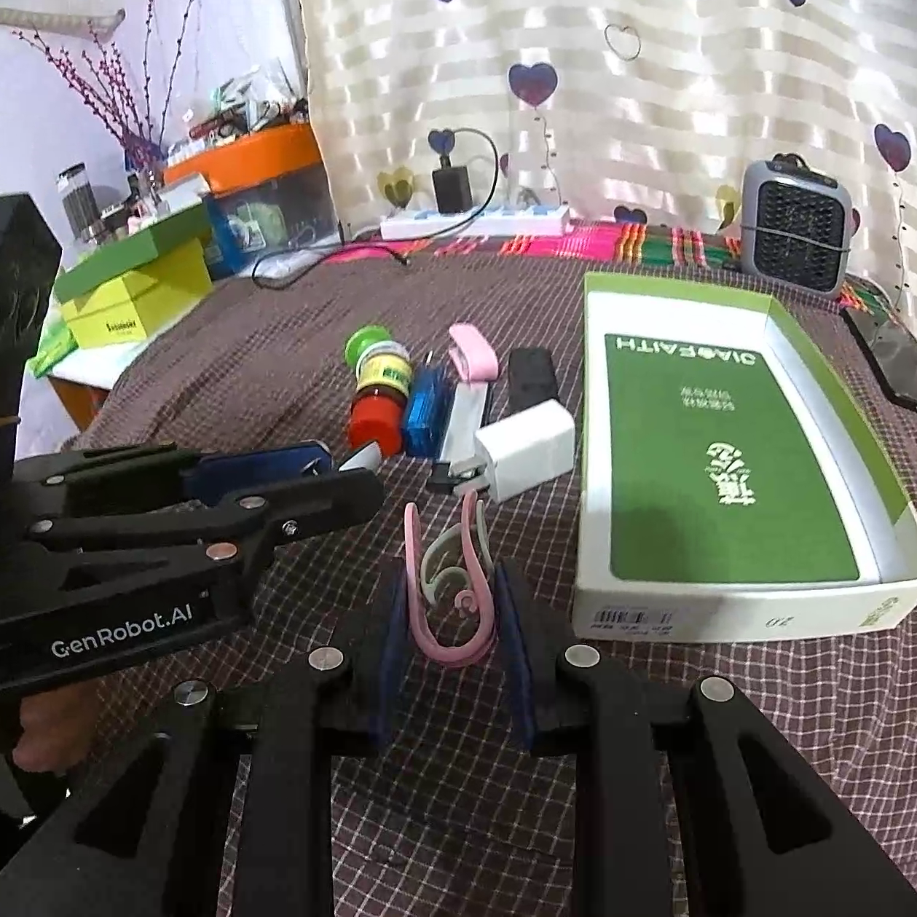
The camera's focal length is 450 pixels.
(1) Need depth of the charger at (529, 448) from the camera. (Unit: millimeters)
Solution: 180 millimeters
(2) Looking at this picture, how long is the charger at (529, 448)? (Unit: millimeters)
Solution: 50 millimeters
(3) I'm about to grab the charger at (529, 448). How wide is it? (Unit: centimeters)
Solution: 3.2 centimeters
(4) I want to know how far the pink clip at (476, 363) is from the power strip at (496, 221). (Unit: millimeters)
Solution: 358 millimeters
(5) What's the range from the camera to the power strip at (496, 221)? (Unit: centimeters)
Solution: 50.8 centimeters
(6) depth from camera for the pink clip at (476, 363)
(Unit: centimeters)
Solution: 25.1 centimeters
